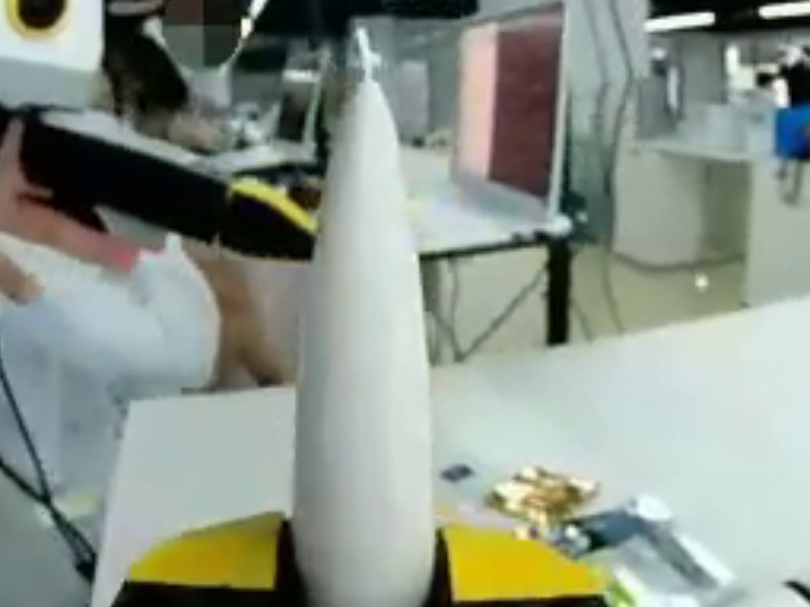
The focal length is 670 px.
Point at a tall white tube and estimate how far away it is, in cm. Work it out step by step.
Pixel: (363, 347)
Opposite edges: (293, 463), (433, 463)
Span in pixels = 433 - 293 = 140 px
True span ≈ 2.1 cm
Depth = focal length · true span / span in pixels = 670 · 2.1 / 140 = 10.1 cm
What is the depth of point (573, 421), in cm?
53.7
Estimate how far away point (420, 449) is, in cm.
9.6
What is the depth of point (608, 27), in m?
4.599
